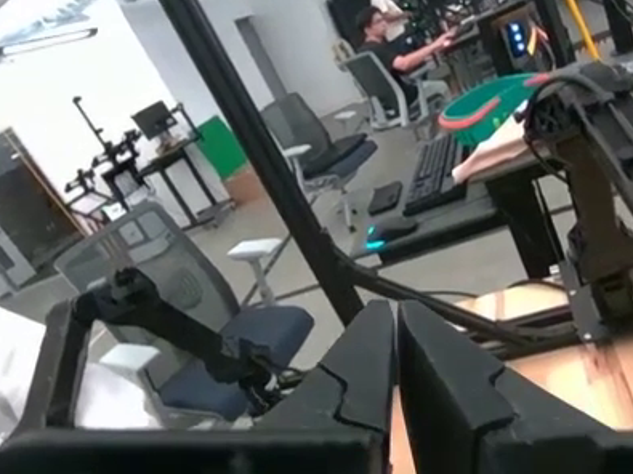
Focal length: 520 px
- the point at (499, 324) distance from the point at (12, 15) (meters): 5.36
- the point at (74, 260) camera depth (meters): 1.83
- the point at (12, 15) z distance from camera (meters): 4.69
